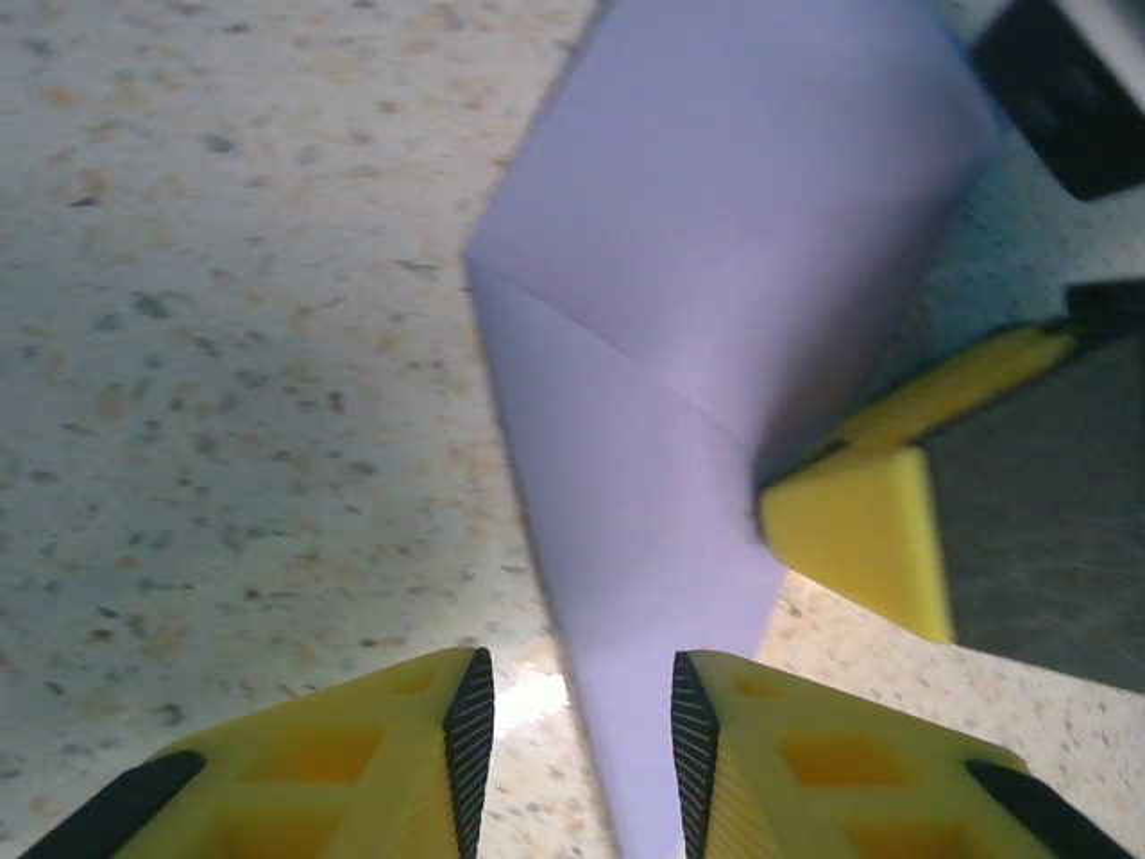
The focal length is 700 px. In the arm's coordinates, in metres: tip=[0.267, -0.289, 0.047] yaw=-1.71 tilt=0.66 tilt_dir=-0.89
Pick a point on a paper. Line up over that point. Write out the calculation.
Paper: at (709, 233)
Where the gripper would land: (488, 617)
Gap right in the image: about 0.047 m
Gap up in the image: about 0.074 m
Image right, in the arm's axes = (cos(yaw), sin(yaw)) = (cos(-1.71), sin(-1.71)) = (-0.139, -0.990)
Image up, in the arm's axes = (-sin(yaw), cos(yaw)) = (0.990, -0.139)
Move = gap right * image right + gap up * image up = 0.047 * (-0.139, -0.990) + 0.074 * (0.990, -0.139) = (0.067, -0.057) m
Target = tip + move = (0.267, -0.289) + (0.067, -0.057) = (0.334, -0.346) m
Length of the move = sqrt(0.067^2 + (-0.057)^2) = 0.088 m
Lined up before moving (within 0.02 m)? 0.088 >= 0.02, so no
